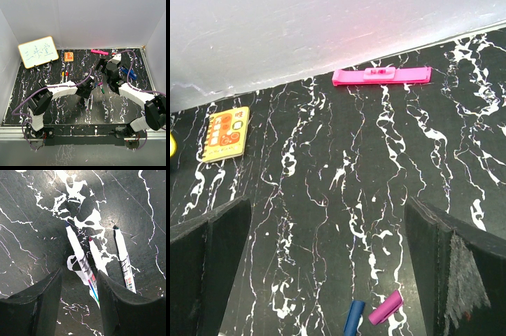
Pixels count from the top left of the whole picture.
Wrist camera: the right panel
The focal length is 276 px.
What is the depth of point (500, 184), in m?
0.319
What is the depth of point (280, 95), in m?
0.506
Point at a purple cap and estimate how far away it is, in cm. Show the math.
Position in the image: (386, 308)
Edge pixels: (371, 323), (401, 296)
Apparent size = sqrt((401 - 371)^2 + (323 - 296)^2) = 40 px
Real size: about 4.2 cm
Depth = focal length * real size / apparent size = 276 * 4.2 / 40 = 29.0 cm
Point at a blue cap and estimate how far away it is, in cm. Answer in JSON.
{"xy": [354, 316], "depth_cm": 29.2}
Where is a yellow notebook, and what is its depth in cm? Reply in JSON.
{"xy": [224, 134], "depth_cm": 48.6}
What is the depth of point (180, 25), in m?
0.447
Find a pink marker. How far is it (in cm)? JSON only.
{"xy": [382, 76], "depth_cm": 43.8}
